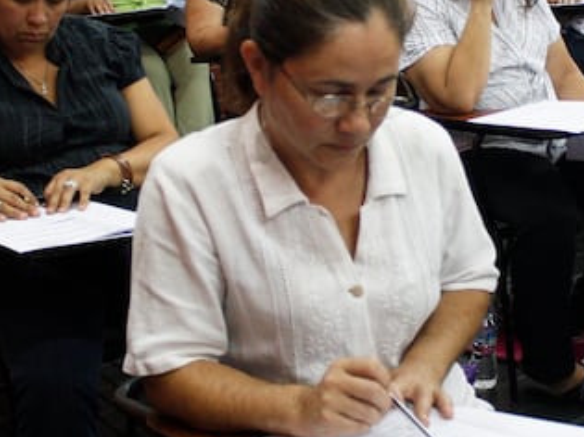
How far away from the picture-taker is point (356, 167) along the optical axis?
1.64 m

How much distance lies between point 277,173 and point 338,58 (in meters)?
0.19

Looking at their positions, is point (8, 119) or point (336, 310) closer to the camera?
point (336, 310)

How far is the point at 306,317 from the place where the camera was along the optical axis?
156cm

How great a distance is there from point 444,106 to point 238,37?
1608 mm

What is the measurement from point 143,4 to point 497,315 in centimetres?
256

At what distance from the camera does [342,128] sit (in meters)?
1.48

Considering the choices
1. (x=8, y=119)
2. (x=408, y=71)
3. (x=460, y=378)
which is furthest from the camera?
(x=408, y=71)

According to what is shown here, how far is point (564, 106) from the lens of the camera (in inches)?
119

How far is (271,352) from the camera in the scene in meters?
1.59

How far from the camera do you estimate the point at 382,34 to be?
4.82 feet

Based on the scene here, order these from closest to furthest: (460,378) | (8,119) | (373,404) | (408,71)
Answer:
(373,404) → (460,378) → (8,119) → (408,71)

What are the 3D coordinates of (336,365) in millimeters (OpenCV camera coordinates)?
(55, 179, 1422)

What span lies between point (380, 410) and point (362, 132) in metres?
0.35

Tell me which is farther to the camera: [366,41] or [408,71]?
[408,71]

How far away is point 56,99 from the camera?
2.63 metres

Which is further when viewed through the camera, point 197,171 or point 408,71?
point 408,71

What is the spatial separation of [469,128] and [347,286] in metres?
1.43

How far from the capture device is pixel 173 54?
4.81 m

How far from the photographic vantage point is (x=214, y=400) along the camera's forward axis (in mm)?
1496

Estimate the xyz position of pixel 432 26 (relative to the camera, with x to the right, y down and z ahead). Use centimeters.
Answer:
(39, -53, 317)

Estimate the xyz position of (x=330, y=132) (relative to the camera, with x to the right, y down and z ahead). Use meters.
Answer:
(0.05, -0.11, 1.49)

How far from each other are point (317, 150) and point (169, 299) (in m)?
0.27
